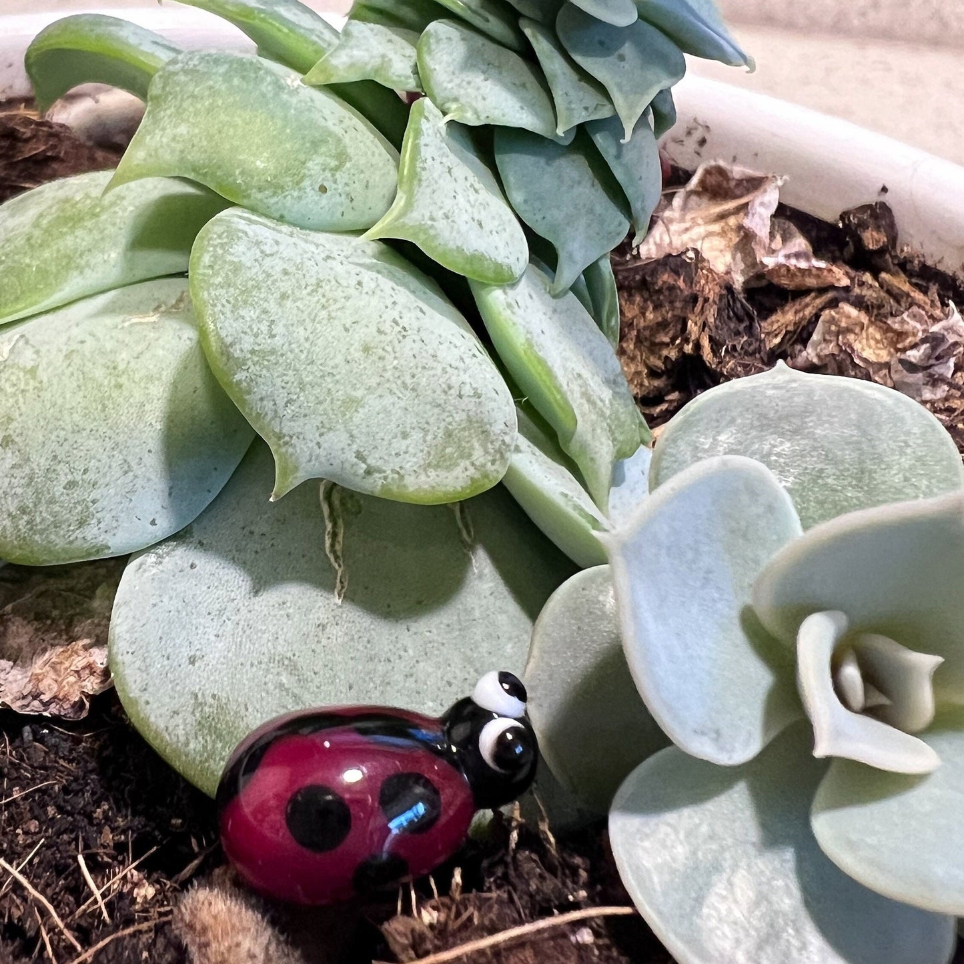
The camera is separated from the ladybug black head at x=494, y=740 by 0.089 m.
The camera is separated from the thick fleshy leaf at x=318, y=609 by 0.102 m.
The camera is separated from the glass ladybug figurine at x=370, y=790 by 0.087 m.
